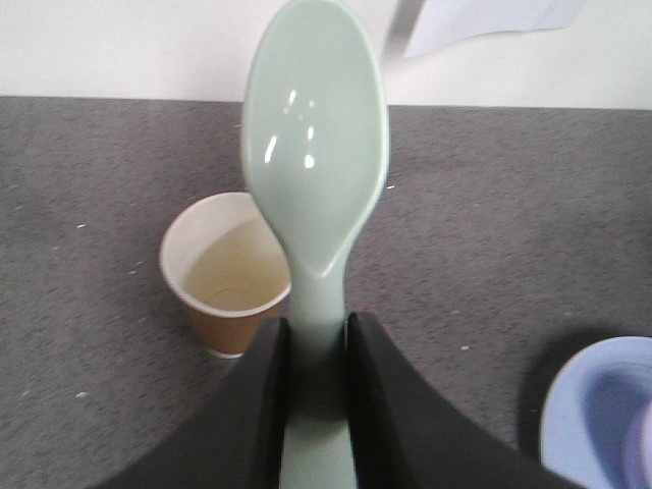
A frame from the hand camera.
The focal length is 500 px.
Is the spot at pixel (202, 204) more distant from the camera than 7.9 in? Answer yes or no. Yes
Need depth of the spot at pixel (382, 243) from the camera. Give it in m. 0.484 m
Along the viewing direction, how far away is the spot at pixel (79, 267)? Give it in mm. 430 mm
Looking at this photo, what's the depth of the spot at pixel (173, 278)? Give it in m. 0.317 m
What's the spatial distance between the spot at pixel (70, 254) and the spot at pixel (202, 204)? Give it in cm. 17.3 cm
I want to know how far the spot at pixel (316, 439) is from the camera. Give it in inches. 4.2 in
